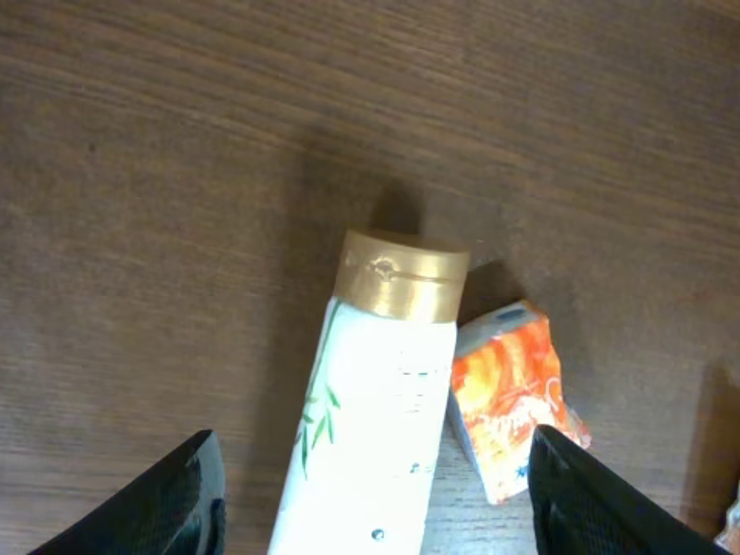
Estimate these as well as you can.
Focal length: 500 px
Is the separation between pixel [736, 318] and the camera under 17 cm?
no
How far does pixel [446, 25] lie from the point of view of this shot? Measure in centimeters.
~20.1 cm
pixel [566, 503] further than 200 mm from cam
no
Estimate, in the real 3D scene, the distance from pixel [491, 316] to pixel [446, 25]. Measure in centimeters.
~12.3 cm
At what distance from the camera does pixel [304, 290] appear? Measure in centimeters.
~21.2 cm
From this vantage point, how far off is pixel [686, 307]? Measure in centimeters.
~24.7 cm
